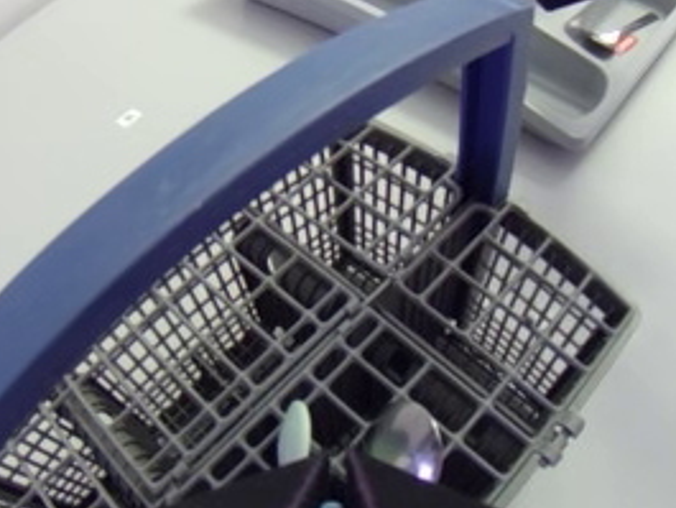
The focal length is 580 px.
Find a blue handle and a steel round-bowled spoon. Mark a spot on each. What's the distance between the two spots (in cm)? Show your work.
Blue handle: pixel (70, 294), depth ≈ 8.0 cm
Steel round-bowled spoon: pixel (404, 437), depth ≈ 14.9 cm
Gap across the image ≈ 6.7 cm
Depth gap = 14.9 - 8.0 = 6.9 cm
Total distance = sqrt(gap across the image^2 + depth gap^2) = sqrt(6.7^2 + 6.9^2) = 9.6 cm
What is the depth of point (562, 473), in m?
0.273
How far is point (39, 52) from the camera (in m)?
0.465
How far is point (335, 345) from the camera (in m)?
0.179
